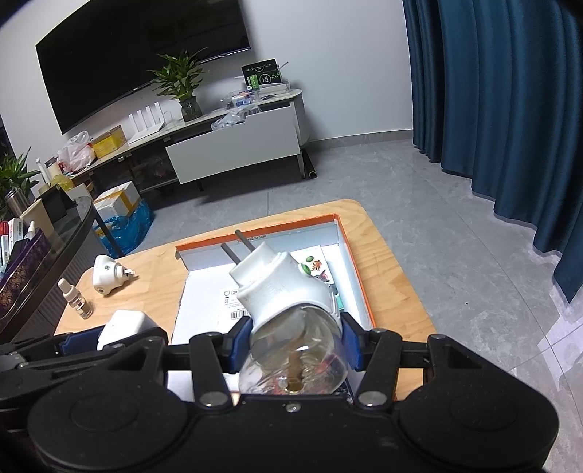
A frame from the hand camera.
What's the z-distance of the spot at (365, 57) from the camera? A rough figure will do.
Approx. 1.2 m

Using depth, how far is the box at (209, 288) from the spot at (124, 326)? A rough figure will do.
Approx. 0.2 m

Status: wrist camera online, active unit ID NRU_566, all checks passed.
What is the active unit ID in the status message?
NRU_566

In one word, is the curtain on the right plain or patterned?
Plain

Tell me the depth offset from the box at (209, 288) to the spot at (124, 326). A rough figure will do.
Approx. -0.2 m

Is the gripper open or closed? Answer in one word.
Closed

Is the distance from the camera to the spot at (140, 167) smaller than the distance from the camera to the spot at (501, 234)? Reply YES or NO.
NO

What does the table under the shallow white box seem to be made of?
Light-coloured wood

